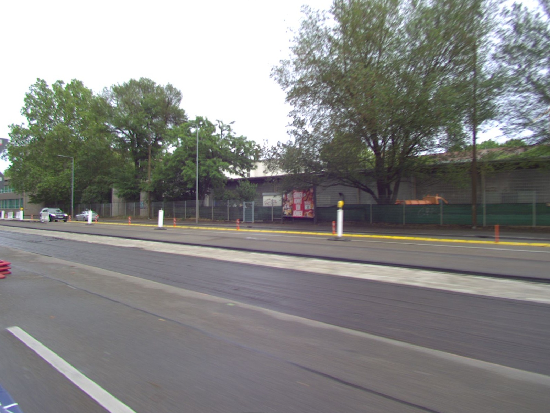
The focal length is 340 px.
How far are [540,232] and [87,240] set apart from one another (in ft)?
84.1

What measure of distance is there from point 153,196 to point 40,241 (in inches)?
1266

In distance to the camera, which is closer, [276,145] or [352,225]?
[352,225]

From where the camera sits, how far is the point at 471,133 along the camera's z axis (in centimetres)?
2015

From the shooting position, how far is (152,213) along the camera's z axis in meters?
46.7

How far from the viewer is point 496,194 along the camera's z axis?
32006 millimetres

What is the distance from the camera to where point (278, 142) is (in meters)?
32.6

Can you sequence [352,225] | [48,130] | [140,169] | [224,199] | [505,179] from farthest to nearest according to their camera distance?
[48,130], [140,169], [224,199], [505,179], [352,225]

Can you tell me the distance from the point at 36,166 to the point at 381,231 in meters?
65.1

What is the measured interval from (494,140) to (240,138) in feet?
92.5

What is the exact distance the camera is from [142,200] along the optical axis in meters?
49.9

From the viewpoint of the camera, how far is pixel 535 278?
23.3 feet

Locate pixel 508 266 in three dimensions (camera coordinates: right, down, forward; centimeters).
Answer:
(532, 133, 818)

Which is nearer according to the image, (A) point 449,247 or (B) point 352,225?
(A) point 449,247

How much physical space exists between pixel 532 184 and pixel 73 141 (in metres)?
67.3

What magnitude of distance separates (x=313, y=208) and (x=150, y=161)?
27.2 m

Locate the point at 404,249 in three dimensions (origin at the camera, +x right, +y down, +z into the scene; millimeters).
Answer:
(4260, 1363, 11620)

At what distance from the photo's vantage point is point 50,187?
5749cm

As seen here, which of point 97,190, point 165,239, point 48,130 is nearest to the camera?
point 165,239

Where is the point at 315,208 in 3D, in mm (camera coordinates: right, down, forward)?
(3511, 172, 30382)

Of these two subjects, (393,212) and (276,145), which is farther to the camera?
(276,145)

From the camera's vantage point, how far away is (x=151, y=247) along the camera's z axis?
45.6ft

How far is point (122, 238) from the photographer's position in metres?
17.4
